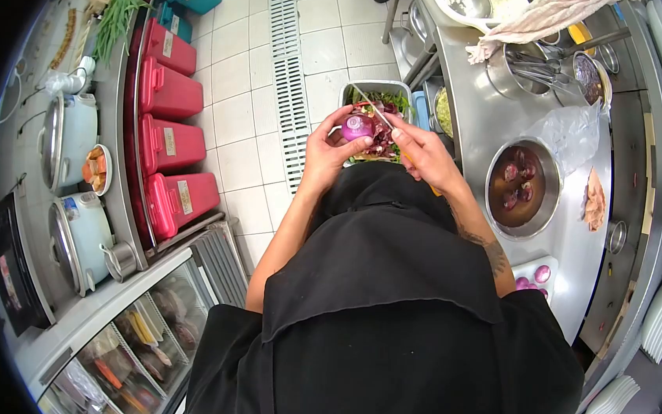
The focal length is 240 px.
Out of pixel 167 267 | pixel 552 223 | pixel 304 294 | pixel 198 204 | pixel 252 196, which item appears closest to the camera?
pixel 304 294

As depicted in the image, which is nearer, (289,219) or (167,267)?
(289,219)

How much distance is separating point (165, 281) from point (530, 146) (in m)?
1.522

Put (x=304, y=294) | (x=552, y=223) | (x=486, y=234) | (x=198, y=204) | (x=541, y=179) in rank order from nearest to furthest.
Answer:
(x=304, y=294), (x=486, y=234), (x=541, y=179), (x=552, y=223), (x=198, y=204)

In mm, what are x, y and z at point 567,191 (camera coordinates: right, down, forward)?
(714, -53, 475)

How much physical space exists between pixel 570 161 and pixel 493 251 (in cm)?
40.3

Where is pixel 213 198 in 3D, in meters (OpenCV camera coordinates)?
(-0.763, -0.059, 1.449)

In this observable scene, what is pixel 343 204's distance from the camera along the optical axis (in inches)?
18.23

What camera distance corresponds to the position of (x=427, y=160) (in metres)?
0.308

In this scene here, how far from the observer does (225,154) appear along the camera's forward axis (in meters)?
1.478

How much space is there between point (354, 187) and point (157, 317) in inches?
39.45

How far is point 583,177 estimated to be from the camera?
1.463ft

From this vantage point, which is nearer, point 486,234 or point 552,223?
point 486,234

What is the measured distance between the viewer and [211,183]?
146.2cm

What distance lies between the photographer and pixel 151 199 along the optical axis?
0.947 meters

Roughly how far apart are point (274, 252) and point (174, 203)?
901 mm

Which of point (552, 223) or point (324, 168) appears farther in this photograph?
point (552, 223)

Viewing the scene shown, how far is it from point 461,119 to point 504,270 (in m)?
0.351

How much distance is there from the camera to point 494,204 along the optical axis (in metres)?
0.480

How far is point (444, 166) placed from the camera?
1.026 ft

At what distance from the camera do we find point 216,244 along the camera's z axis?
126.1cm

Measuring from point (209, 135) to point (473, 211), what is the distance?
162.2 centimetres

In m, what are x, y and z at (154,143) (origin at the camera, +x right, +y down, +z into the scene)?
(-0.877, -0.312, 0.933)
